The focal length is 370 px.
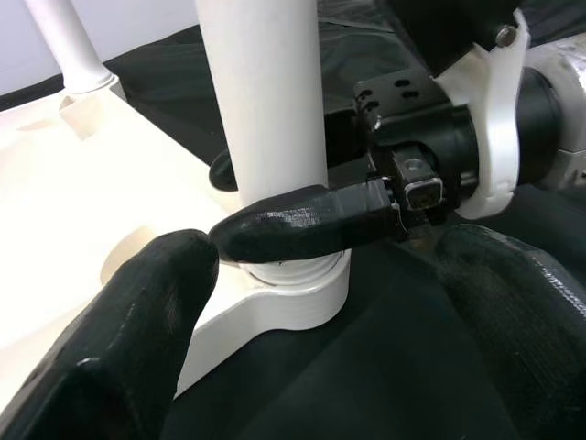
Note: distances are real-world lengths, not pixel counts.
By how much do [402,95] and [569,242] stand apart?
0.11 meters

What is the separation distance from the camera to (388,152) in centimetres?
12.6

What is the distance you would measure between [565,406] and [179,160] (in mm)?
211

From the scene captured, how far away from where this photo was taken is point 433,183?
0.363ft

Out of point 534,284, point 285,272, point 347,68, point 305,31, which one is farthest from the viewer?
point 347,68

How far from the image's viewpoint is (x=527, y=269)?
68mm

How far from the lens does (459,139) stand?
0.406ft

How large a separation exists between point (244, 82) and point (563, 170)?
11.7 centimetres

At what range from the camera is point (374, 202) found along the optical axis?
11.8 cm

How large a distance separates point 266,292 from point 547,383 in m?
0.11

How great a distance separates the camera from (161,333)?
68 mm

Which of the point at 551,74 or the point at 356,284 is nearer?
the point at 551,74

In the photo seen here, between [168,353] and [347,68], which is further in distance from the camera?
[347,68]

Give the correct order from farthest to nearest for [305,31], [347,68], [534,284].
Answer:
[347,68]
[305,31]
[534,284]

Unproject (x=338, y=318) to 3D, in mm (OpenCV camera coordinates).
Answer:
(20, 47, 178)

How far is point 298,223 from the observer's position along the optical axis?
0.385 feet

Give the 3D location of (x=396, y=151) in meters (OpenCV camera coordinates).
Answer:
(0.033, -0.022, 0.123)

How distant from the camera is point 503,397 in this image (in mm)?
71

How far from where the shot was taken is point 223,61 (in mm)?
108

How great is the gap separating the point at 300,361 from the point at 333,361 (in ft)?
0.05

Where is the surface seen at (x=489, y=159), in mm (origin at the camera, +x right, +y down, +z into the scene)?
(63, -19, 121)

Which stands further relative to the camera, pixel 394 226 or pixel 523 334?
pixel 394 226
